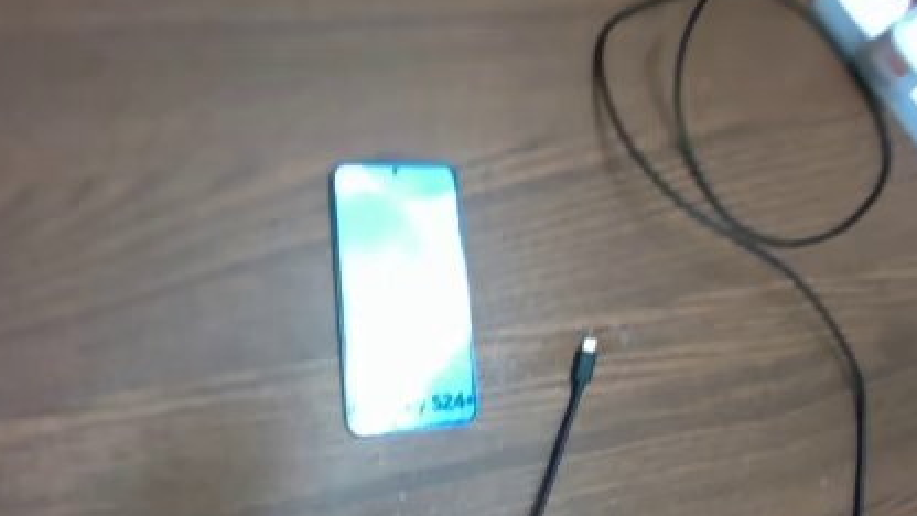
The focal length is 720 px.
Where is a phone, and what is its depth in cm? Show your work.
Pixel: (397, 223)
Endpoints: (396, 163), (413, 429)
Size in pixels = √((413 - 396)² + (429 - 163)²) = 267 px
Actual size ≈ 15.8 cm
Depth = focal length · actual size / size in pixels = 720 · 15.8 / 267 = 42.6 cm
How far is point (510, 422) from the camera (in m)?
0.432
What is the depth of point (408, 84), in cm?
45.0
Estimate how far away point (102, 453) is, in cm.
36.8
